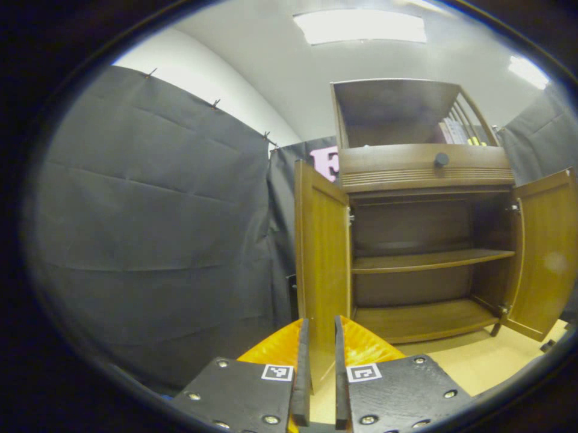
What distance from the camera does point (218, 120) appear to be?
1.260 metres

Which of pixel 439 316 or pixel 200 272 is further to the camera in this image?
pixel 200 272

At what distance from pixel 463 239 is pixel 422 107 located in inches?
33.72

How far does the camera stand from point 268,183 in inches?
64.87

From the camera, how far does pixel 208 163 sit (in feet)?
3.752

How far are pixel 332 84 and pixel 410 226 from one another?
89.0 cm

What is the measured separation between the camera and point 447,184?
434 mm

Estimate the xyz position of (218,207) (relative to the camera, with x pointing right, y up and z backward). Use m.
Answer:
(-0.446, 0.062, -1.154)

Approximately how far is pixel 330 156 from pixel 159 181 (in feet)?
4.279

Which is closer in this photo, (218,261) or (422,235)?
(422,235)

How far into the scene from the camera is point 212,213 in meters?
1.108

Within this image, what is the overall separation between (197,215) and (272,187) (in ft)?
2.528

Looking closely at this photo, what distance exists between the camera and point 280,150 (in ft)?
5.839

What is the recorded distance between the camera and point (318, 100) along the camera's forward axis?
7.818ft

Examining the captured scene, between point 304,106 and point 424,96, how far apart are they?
2.334 metres

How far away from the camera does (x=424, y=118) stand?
793 millimetres

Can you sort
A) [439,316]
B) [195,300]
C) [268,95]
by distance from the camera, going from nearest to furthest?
[439,316]
[195,300]
[268,95]

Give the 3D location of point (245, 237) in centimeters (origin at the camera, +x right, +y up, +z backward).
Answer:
(-29.6, -16.3, -128.5)

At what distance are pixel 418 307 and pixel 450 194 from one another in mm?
624

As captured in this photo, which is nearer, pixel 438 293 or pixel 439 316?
pixel 439 316

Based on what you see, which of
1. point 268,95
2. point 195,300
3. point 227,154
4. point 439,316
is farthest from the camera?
point 268,95

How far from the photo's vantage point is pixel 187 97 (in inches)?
39.61

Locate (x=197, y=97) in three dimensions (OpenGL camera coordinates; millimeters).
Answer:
(-746, 1026, -1094)
